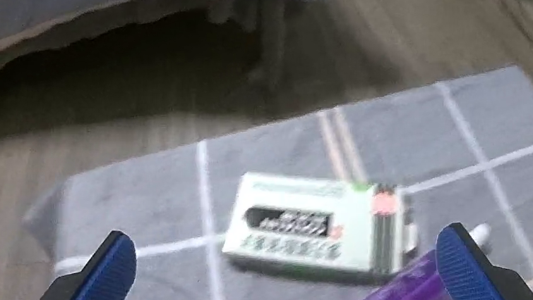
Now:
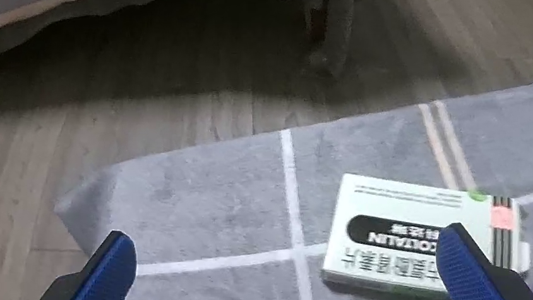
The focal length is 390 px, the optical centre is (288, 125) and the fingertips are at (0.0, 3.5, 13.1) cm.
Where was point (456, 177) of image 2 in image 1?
[348, 171]
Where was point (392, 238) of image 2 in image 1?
[282, 224]
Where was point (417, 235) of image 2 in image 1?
[303, 221]
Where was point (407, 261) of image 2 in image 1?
[295, 243]
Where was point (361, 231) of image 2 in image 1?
[255, 219]
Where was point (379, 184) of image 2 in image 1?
[272, 180]
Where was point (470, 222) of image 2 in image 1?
[353, 210]
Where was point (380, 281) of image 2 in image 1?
[273, 260]
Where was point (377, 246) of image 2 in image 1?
[270, 231]
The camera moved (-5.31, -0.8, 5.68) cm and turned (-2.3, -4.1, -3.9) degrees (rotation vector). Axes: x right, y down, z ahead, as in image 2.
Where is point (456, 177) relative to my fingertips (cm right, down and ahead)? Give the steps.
Match in image 1: (348, 171)
Lens distortion: too large to triangulate
Estimated depth: about 27.1 cm
Right of the camera: about 12.6 cm
Down from the camera: about 3.9 cm
From the fingertips = (right, down, depth) - fingertips = (12.6, 3.9, 27.1) - (0.0, 3.5, 13.1) = (12.6, 0.4, 14.0) cm
Between the fingers? no
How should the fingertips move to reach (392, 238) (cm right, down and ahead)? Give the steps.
Match in image 1: (282, 224)
Lens distortion: too large to triangulate
Estimated depth: about 22.6 cm
Right of the camera: about 6.4 cm
Down from the camera: about 6.9 cm
From the fingertips = (right, down, depth) - fingertips = (6.4, 6.9, 22.6) - (0.0, 3.5, 13.1) = (6.4, 3.4, 9.5) cm
Between the fingers? no
